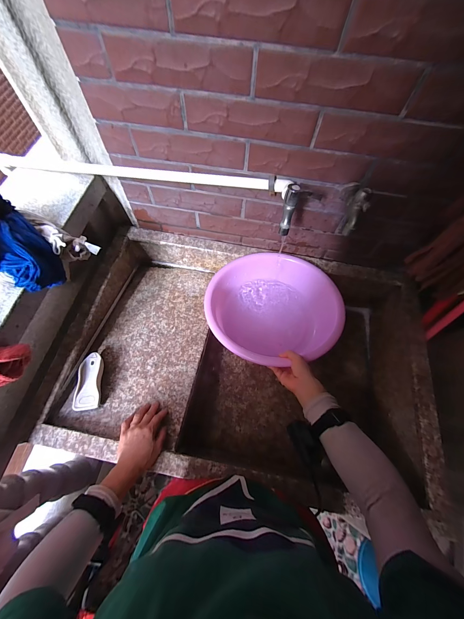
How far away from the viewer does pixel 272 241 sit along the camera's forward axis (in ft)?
2.324

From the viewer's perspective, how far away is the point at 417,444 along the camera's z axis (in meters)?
0.554

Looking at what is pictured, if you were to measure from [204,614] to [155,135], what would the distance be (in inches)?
26.80

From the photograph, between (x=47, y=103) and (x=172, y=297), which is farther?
(x=172, y=297)

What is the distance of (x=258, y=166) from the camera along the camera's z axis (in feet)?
1.702

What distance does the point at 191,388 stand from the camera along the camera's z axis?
61.0cm

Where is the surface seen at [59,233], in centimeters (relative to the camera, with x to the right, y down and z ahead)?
(-34.3, -14.9, 48.1)

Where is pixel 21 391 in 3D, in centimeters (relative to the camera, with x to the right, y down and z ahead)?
(-48.9, 19.0, 55.3)

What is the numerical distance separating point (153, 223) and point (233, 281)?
0.295 meters

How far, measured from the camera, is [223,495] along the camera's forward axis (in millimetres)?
357

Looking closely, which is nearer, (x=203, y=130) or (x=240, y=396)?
(x=203, y=130)

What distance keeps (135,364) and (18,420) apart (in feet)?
0.866

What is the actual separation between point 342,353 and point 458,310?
1.113 ft

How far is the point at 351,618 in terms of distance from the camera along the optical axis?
0.608 ft

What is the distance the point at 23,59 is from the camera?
420 mm

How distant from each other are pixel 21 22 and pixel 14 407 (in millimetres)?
708

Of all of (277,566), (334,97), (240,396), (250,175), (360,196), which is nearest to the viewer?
(277,566)

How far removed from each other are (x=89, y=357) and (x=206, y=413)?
36.0cm

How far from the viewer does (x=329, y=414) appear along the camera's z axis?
1.331ft

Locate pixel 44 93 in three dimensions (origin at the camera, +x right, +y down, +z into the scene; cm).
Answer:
(-35.2, -40.2, 46.2)

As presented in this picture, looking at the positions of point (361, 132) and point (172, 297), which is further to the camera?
point (172, 297)

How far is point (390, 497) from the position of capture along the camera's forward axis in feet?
0.975

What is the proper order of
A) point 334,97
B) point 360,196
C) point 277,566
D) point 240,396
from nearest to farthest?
point 277,566 → point 334,97 → point 360,196 → point 240,396
